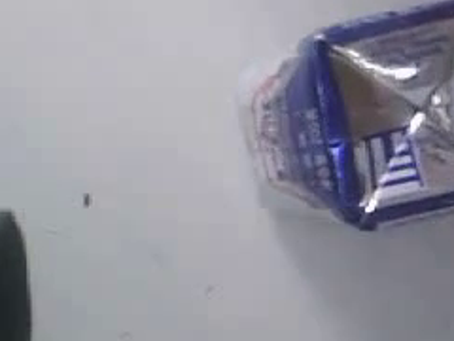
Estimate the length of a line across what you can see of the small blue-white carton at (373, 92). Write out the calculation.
True size ≈ 4.4 cm
Opposite edges: (357, 19), (402, 218)
Size in pixels = √((402 - 357)² + (218 - 19)²) = 204 px
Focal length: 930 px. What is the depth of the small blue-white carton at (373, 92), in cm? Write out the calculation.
Depth = focal length · true size / size in pixels = 930 · 4.4 / 204 = 20.1 cm
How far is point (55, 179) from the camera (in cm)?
29.0
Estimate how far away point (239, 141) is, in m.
0.30
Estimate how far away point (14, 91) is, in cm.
29.3
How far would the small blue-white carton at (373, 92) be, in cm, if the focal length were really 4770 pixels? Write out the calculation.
Depth = focal length · true size / size in pixels = 4770 · 4.4 / 204 = 102.9 cm
